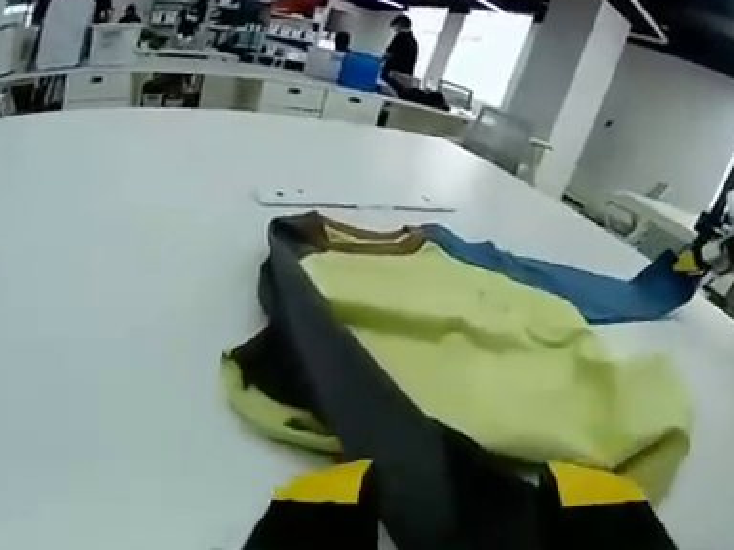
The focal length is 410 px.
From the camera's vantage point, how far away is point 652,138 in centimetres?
384.0

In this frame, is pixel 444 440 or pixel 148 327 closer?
pixel 444 440

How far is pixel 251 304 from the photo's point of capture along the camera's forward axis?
283 mm

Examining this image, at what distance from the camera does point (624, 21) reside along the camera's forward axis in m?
3.315

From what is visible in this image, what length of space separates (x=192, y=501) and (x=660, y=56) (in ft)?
18.955

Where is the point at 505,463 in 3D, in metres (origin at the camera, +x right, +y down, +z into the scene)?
(0.070, 0.100, 0.187)

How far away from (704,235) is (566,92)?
3.661 m

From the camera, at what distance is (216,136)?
0.659 m

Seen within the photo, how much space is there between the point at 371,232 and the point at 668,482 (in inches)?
14.28

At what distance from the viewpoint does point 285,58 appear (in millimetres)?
5303

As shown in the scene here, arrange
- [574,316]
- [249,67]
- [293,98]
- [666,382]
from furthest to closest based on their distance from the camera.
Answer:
[249,67], [293,98], [574,316], [666,382]

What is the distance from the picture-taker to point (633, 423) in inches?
7.43

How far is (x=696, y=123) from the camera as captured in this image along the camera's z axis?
131.11 inches

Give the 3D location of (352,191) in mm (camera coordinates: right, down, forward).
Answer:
(-22, -113, 546)

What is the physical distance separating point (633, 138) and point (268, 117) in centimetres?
491.6

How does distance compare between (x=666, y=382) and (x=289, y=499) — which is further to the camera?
(x=666, y=382)

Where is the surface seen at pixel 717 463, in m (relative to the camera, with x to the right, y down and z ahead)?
(0.279, 0.156, 0.208)

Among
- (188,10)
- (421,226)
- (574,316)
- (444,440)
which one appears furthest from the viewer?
(188,10)

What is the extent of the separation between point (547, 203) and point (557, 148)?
3797mm

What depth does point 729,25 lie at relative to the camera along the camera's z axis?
2135 millimetres

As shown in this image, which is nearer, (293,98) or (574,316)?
(574,316)

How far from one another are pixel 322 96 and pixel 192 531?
95.59 inches

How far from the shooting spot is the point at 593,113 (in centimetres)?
393.4
